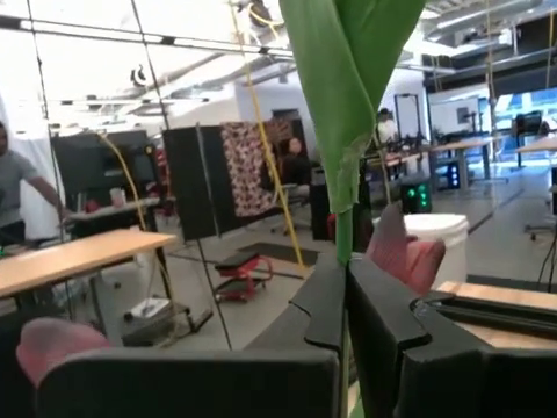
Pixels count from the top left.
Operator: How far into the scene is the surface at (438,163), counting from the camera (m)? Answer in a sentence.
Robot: The surface at (438,163) is at a depth of 4.99 metres.
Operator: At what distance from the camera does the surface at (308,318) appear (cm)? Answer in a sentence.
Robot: Along the camera's viewing axis, the surface at (308,318) is 7 centimetres out.
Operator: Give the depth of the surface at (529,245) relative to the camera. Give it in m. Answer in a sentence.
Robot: The estimated depth of the surface at (529,245) from the camera is 3.21 metres.
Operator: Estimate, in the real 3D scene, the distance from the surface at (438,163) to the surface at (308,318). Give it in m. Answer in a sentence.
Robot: In the real scene, the surface at (438,163) and the surface at (308,318) are separated by 5.43 metres, point to point.
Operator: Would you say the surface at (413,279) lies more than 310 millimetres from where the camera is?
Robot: nope
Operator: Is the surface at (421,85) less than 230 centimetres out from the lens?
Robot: nope
